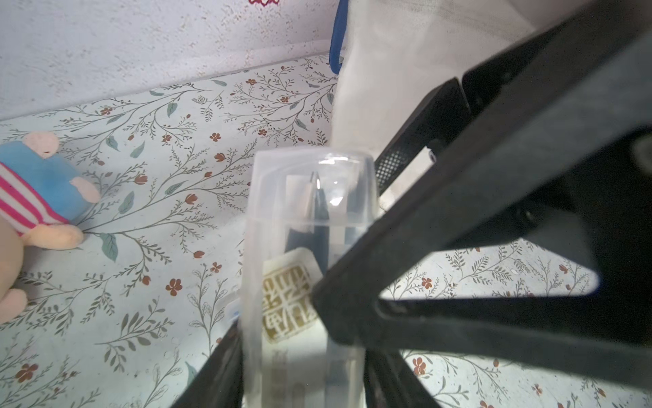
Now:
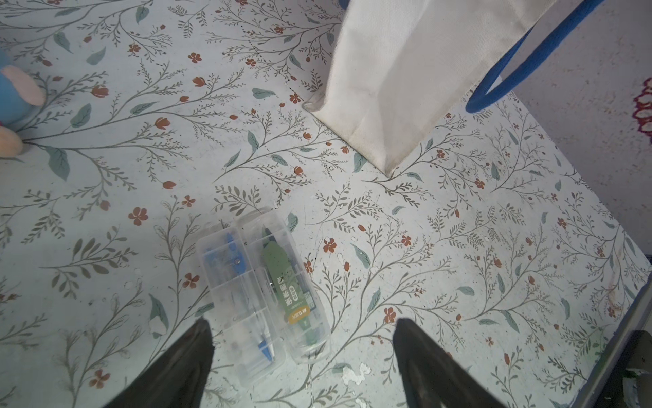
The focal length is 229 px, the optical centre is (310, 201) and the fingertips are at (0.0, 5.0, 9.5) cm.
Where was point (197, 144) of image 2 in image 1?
[220, 213]
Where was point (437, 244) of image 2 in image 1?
[460, 283]
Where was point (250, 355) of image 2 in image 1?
out of view
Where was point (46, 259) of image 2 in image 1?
[100, 335]
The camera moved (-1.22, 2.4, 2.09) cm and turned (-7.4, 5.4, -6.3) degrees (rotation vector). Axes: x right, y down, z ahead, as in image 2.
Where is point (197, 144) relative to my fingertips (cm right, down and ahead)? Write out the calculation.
Same point in image 1: (220, 213)
Lens distortion: small, but non-square pixels can throw off triangulation
Estimated depth ≈ 25.9 cm
Right of the camera ≈ -12.8 cm
Down from the camera ≈ -6.0 cm
From the fingertips = (right, down, depth) - fingertips = (-12.8, -6.0, 25.9) - (0.0, 5.0, 9.5) = (-12.8, -11.0, 16.4) cm
Would the fingertips close on that exact spot? no
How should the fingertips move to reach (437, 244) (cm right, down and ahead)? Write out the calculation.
Same point in image 1: (460, 283)
Lens distortion: small
Without the rotation = (460, 283) rotated by (7.4, -5.4, 6.3) degrees = (419, 261)
Disparity in x = 419 - 437 = -18 px
Pixels from centre = 419 - 310 = 109 px
Depth = (focal length × move right - pixels from centre × move ahead) / disparity = (229 × (-1.22) - 109 × 2.09) / (-18) = (-279.38 - 227.81) / (-18) = -507.19 / (-18) = 28.2 cm
Right of the camera ≈ 15.7 cm
Down from the camera ≈ 5.0 cm
From the fingertips = (right, down, depth) - fingertips = (15.7, 5.0, 28.2) - (0.0, 5.0, 9.5) = (15.7, 0.0, 18.7) cm
Would the fingertips close on that exact spot? no
